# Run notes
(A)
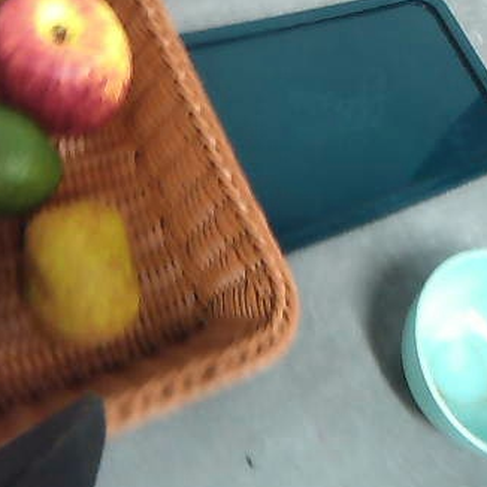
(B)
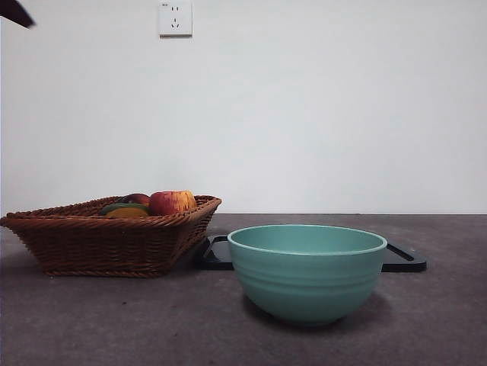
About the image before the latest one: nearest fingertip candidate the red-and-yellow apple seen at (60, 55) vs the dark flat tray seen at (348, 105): The red-and-yellow apple
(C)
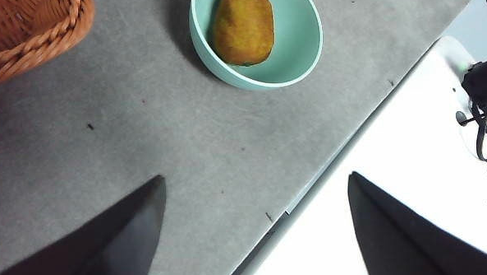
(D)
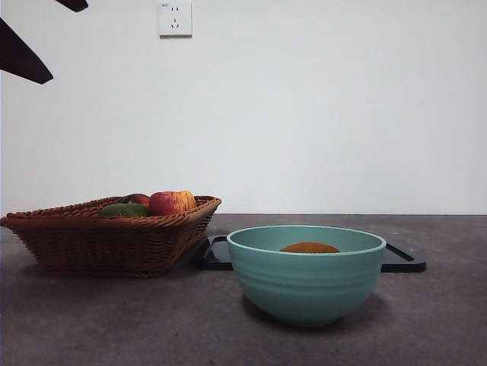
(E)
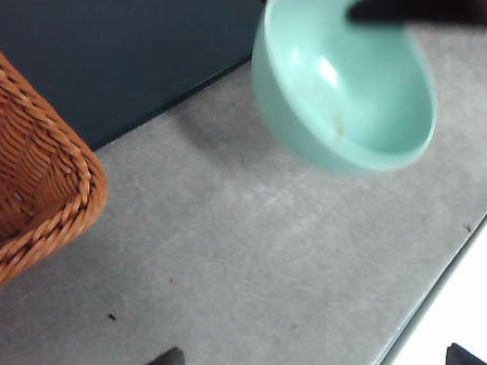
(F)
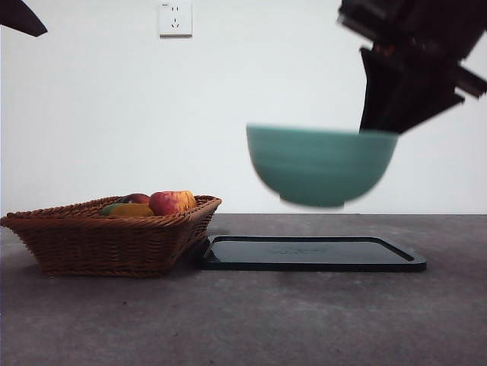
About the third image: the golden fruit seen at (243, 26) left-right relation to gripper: Left
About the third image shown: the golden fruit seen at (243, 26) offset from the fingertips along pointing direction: 21 centimetres
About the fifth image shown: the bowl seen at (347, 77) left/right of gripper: Right
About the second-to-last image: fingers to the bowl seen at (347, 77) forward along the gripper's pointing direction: 29 centimetres
